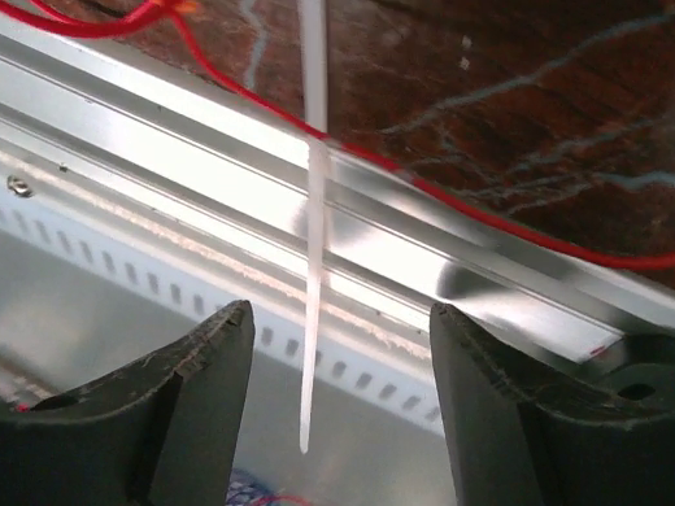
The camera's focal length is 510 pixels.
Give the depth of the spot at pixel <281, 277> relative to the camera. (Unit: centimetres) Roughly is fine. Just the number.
18

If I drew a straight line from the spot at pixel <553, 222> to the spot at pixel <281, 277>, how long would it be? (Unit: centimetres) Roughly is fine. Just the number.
9

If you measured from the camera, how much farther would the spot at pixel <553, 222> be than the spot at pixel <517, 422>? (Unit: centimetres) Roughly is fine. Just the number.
5

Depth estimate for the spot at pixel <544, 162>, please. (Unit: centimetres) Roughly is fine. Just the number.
11

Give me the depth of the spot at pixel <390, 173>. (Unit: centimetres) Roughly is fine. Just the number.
13

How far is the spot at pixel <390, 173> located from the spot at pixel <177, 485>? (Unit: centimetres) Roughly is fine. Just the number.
8

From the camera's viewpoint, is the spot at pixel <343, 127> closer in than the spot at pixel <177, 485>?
no

